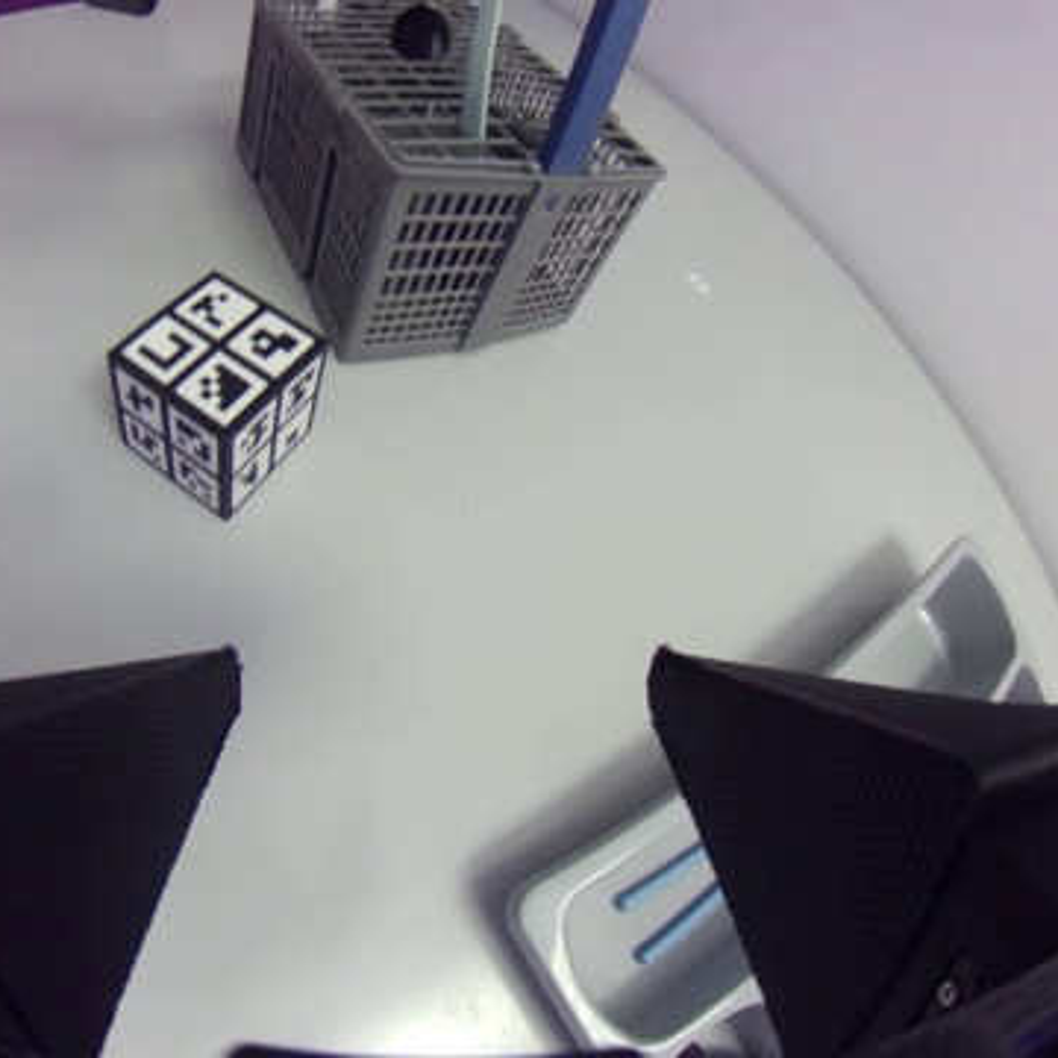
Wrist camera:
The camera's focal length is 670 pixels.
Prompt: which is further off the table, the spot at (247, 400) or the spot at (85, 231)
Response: The spot at (247, 400)

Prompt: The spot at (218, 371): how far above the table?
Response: Around 6.0 cm

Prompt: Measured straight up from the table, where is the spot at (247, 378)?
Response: Around 6.0 cm

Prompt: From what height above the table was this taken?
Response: Around 24.7 cm

